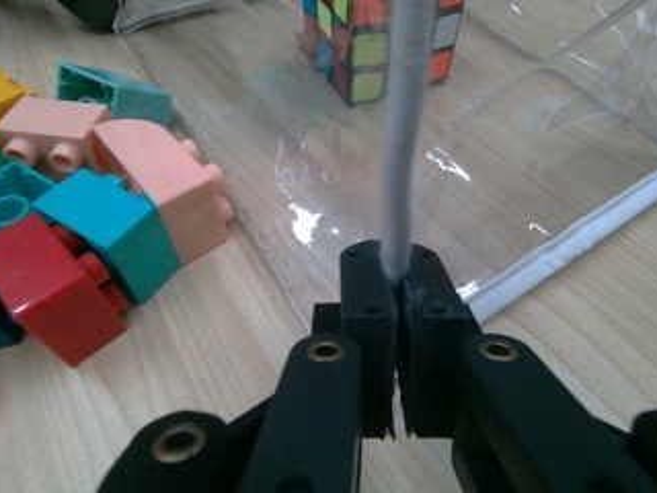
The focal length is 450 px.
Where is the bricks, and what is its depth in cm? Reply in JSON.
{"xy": [46, 235], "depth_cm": 12.6}
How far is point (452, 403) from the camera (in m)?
0.077
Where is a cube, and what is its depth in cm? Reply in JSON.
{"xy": [366, 46], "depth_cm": 19.2}
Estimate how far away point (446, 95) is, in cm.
22.7
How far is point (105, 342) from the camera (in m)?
0.139
